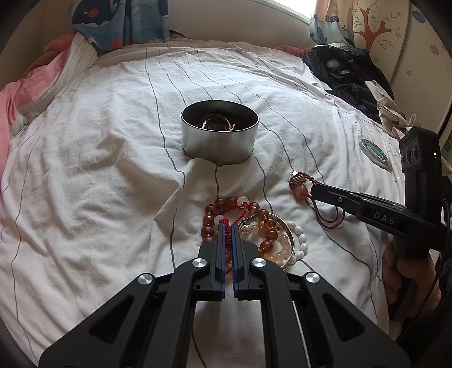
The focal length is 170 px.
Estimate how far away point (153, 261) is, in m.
0.113
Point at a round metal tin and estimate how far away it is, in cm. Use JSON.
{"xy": [219, 136], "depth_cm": 17.9}
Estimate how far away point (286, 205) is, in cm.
18.3
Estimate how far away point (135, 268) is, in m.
0.108
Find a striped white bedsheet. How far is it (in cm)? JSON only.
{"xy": [99, 175], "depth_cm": 15.1}
